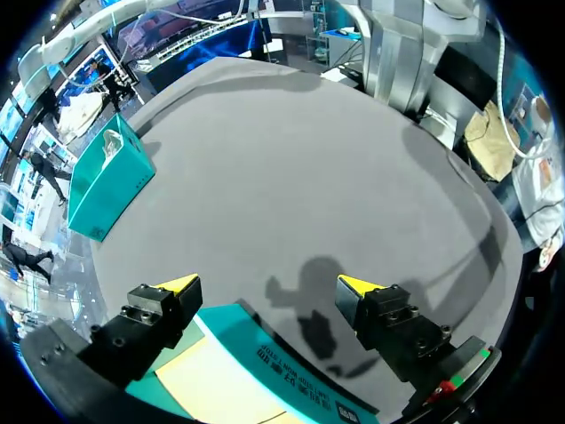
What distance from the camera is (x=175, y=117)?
1.733ft

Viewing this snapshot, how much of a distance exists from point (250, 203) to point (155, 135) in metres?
0.481

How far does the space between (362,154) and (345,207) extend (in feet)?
0.449

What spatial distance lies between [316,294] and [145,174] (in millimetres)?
502

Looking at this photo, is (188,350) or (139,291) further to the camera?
(188,350)

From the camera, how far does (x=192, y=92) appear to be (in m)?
0.593

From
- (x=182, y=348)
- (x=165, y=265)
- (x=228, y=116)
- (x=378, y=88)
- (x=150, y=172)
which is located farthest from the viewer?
(x=378, y=88)

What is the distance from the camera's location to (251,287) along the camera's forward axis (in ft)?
0.966

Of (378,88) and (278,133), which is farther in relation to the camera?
(378,88)

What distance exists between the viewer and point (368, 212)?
1.041 feet

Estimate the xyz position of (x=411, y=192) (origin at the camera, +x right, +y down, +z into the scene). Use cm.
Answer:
(26.5, -4.0, 31.8)

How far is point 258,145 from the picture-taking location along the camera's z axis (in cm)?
41.0

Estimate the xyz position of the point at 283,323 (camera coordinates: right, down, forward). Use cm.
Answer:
(0.3, 17.8, 26.5)

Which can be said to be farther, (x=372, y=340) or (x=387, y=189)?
(x=387, y=189)

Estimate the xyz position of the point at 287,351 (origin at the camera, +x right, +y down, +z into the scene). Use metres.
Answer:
(0.010, 0.226, 0.243)

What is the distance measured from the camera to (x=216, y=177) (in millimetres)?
392

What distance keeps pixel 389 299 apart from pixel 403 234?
0.929 feet

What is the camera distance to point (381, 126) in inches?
15.45

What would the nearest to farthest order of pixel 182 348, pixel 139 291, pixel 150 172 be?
pixel 139 291
pixel 182 348
pixel 150 172

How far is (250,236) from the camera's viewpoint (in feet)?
1.083

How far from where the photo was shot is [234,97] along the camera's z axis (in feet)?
1.684

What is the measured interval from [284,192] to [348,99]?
35.3cm

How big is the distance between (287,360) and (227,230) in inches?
9.77
